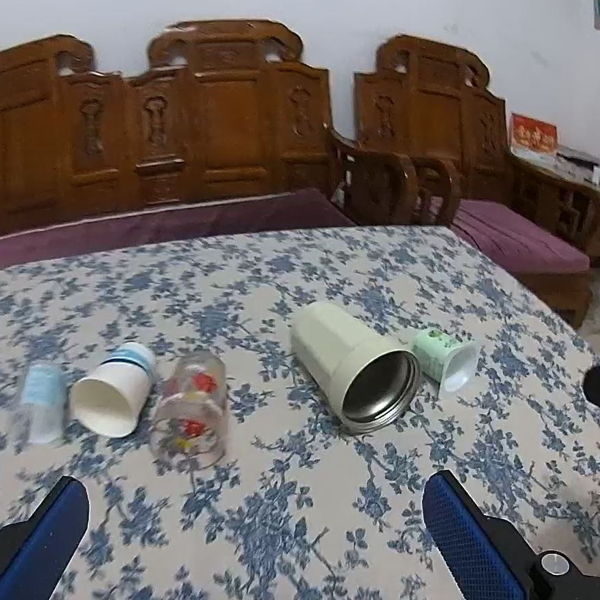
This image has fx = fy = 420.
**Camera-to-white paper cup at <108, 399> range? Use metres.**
0.370 m

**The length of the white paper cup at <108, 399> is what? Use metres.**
0.098 m

